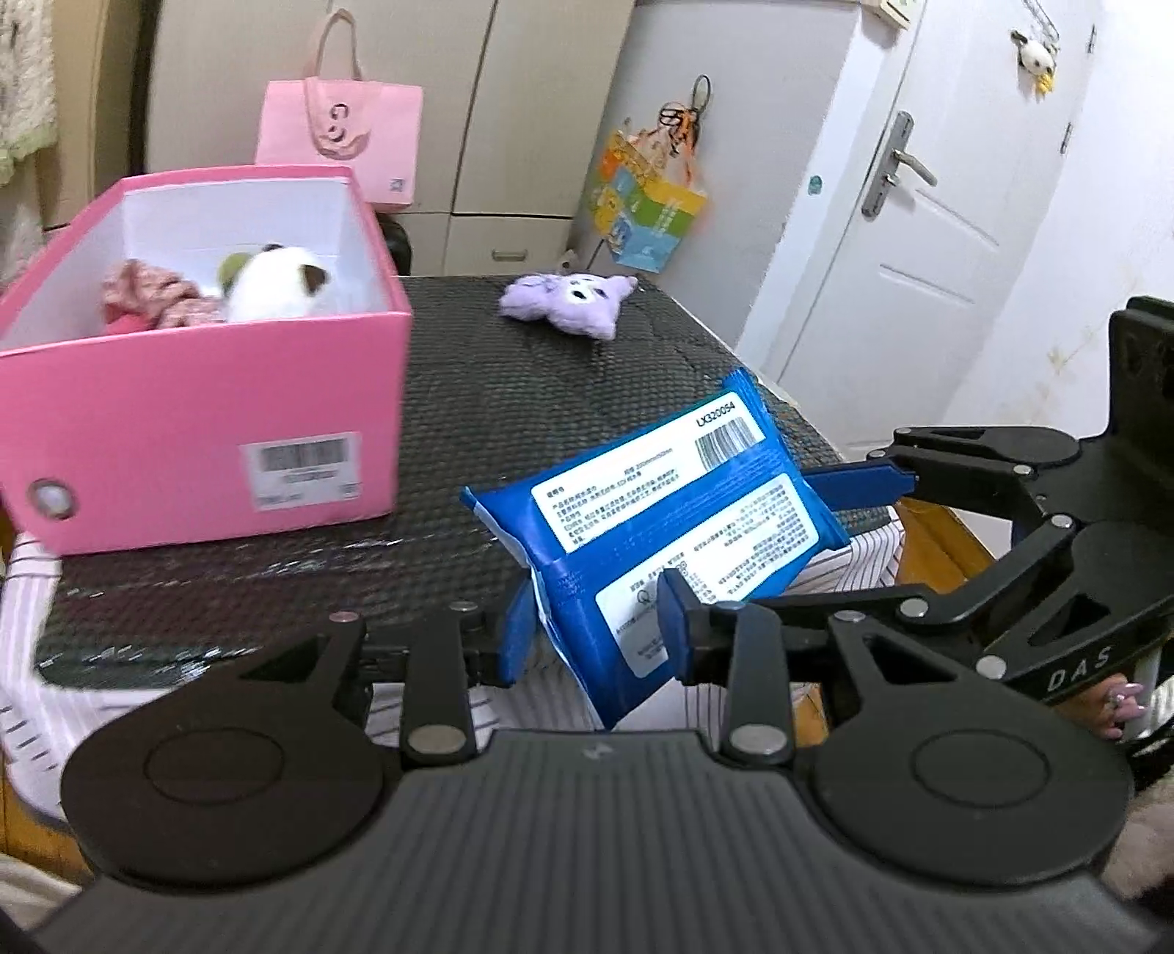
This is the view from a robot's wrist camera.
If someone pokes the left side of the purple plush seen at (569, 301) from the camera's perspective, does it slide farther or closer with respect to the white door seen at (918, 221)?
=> Closer.
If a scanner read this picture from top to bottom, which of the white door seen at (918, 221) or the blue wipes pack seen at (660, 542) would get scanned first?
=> The white door.
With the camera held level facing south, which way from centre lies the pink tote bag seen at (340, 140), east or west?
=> East.
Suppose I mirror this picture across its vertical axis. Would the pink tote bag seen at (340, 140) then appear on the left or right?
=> Right.
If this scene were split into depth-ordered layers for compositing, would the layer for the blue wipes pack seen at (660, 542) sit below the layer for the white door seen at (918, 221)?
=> No.
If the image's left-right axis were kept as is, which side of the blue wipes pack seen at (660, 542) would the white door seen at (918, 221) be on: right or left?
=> Right.
